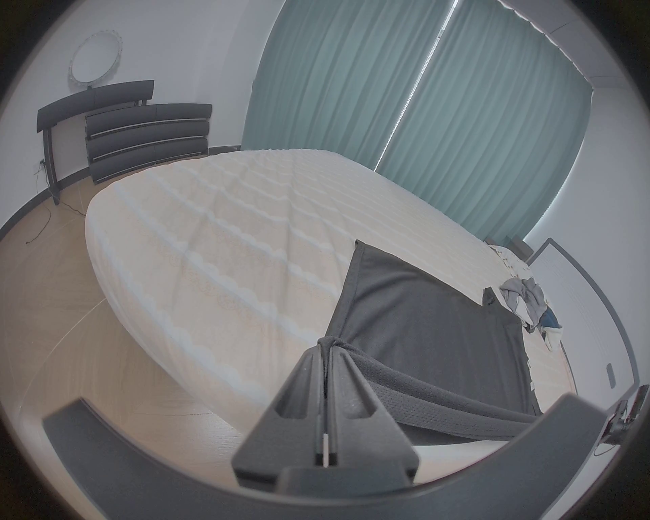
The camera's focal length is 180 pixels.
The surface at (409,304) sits 26.2 centimetres from the camera.
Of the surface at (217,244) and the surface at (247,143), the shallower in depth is the surface at (217,244).
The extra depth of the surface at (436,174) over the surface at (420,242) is 81.2 centimetres.
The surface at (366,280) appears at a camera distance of 26.7 centimetres.
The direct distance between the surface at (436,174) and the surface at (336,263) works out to 161.9 centimetres.
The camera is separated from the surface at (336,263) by 27.4 centimetres.
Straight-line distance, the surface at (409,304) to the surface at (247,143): 248.1 centimetres.
